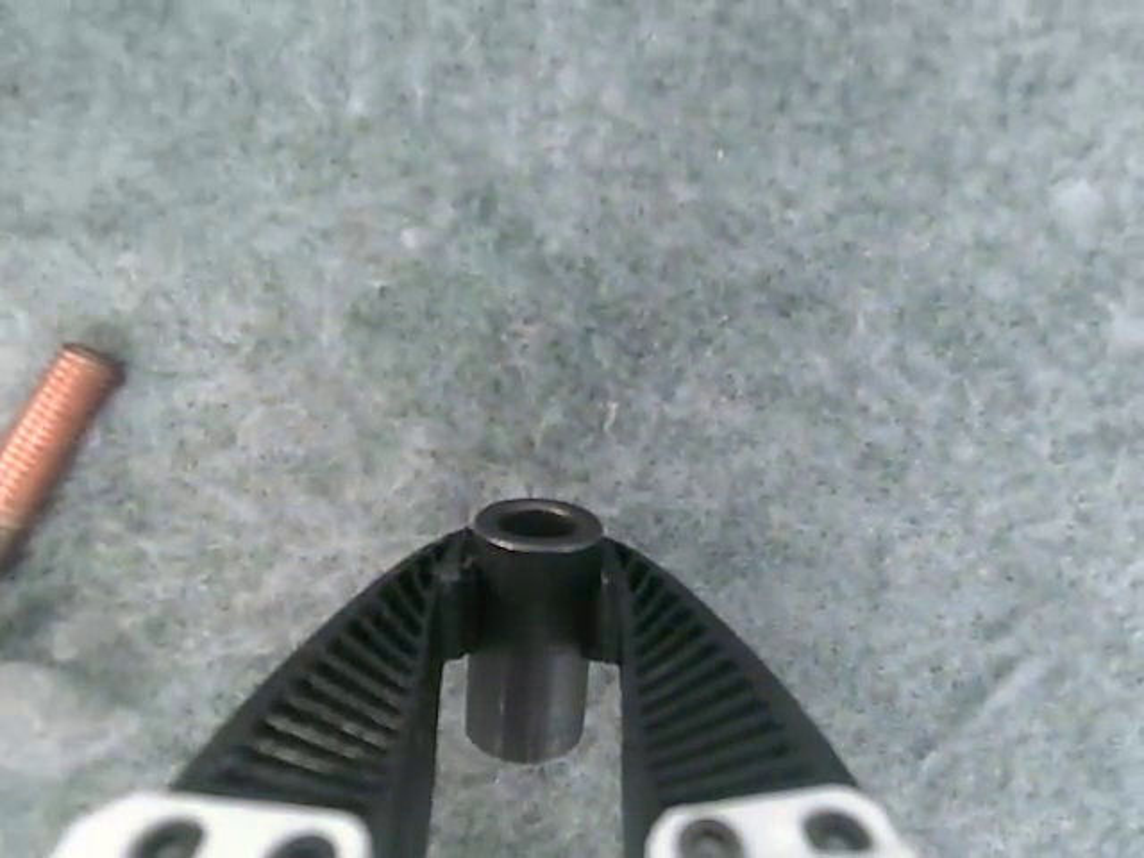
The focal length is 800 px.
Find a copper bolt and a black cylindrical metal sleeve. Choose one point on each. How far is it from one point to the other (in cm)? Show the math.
Copper bolt: at (45, 437), depth ≈ 12.9 cm
Black cylindrical metal sleeve: at (538, 549), depth ≈ 11.2 cm
Gap across the image ≈ 8.1 cm
Depth gap = 12.9 − 11.2 = 1.7 cm
Straight-line distance = √(gap across the image² + depth gap²) = √(8.1² + 1.7²) = 8.3 cm
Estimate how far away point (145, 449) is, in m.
0.14
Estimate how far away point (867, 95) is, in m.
0.14
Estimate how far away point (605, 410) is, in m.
0.14
